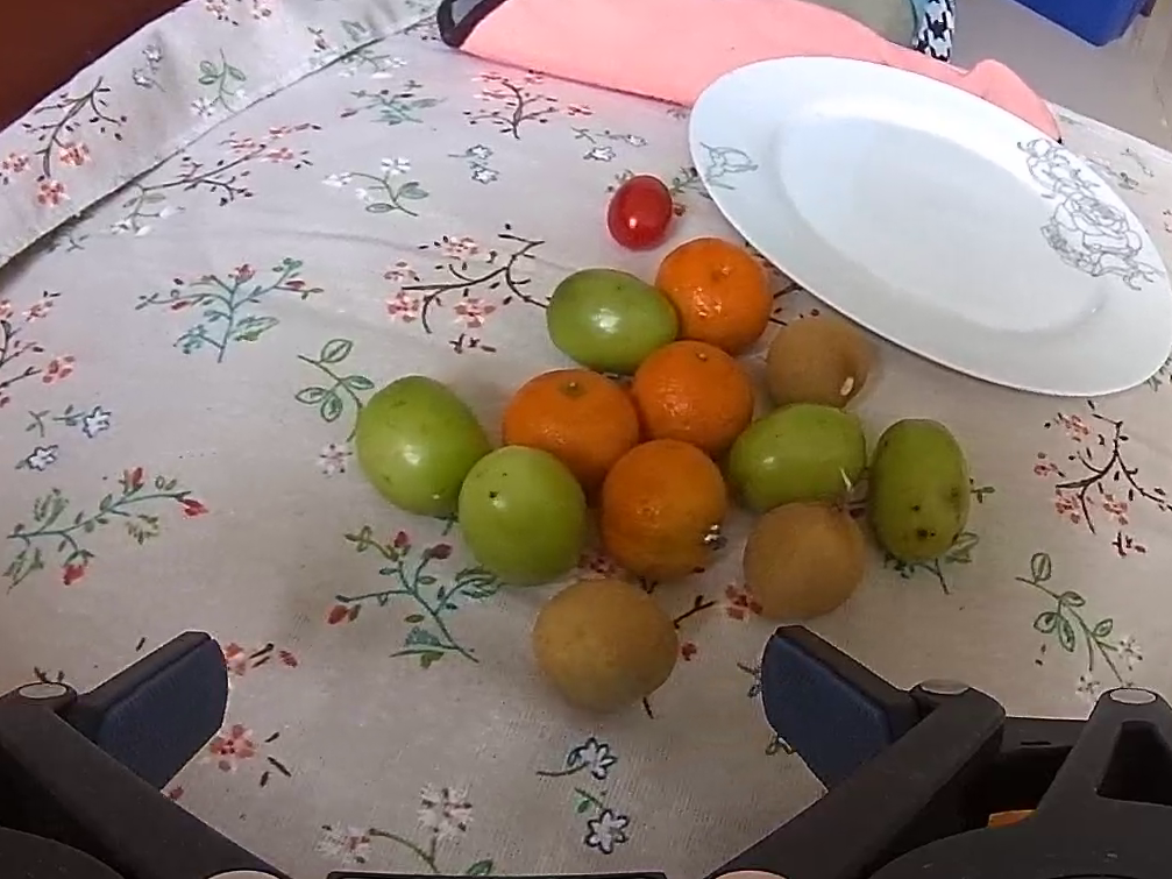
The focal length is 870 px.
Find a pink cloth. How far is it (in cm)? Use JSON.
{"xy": [611, 21], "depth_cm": 34.3}
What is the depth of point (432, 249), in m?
0.27
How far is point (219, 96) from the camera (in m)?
0.33
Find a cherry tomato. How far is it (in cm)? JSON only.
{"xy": [644, 205], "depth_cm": 26.6}
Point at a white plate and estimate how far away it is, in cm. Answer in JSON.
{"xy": [908, 200], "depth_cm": 29.7}
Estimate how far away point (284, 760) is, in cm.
16.7
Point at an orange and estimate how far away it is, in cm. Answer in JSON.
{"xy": [579, 416], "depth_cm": 19.8}
